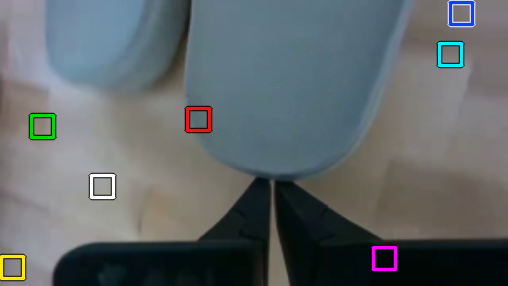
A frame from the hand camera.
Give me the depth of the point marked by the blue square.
0.093 m
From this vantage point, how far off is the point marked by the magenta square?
0.037 m
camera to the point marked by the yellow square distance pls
0.205 m
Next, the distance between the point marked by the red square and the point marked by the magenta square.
0.091 m
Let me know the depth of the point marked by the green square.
0.181 m
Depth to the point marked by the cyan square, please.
0.095 m
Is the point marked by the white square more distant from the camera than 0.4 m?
no
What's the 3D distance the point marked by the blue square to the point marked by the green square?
0.244 m
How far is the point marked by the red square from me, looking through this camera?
0.112 m
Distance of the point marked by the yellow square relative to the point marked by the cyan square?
0.316 m
